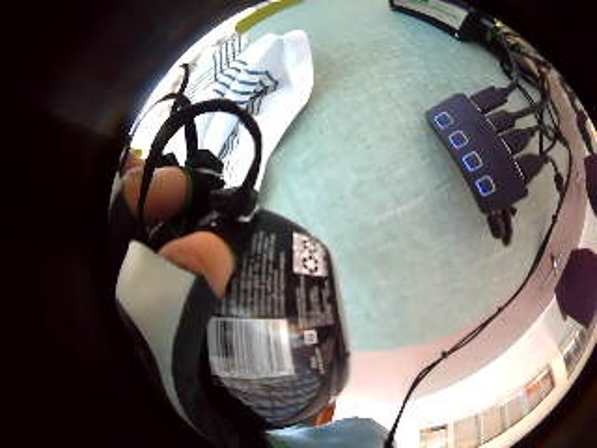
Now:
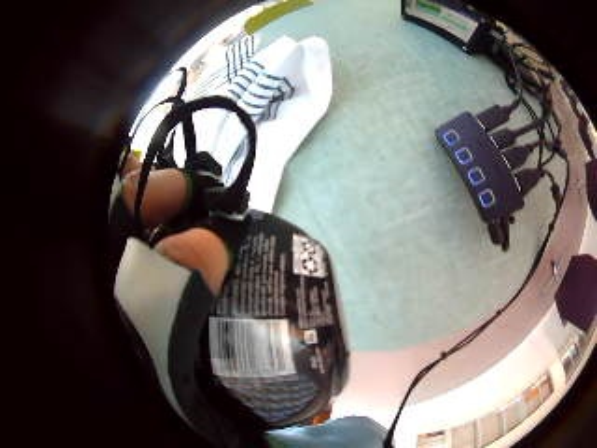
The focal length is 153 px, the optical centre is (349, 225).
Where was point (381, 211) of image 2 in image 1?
[369, 204]
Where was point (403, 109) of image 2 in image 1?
[391, 94]
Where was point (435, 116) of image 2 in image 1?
[425, 100]
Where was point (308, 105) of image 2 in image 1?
[290, 97]
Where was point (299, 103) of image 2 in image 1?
[281, 96]
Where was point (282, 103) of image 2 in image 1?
[265, 97]
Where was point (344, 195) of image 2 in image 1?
[329, 187]
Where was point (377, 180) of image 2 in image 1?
[364, 169]
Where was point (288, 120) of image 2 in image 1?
[270, 113]
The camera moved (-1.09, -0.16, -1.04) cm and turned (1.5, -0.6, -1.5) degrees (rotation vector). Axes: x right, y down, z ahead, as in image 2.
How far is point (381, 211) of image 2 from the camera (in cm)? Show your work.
Same point in image 1: (369, 204)
Lens distortion: small
Without the rotation = (369, 204) rotated by (-1.5, 0.6, 1.5) degrees = (371, 209)
Shift in x = 371 - 381 = -10 px
Pixels from centre = 371 - 349 = 22 px
Depth = (focal length * move right - pixels from centre * move ahead) / shift = (153 * (-1.09) - 22 * (-1.04)) / (-10) = (-166.77 - (-22.88)) / (-10) = -143.89 / (-10) = 14.4 cm
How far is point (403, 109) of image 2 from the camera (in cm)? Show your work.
Same point in image 1: (391, 94)
Lens distortion: too large to triangulate
Estimated depth: about 11.1 cm
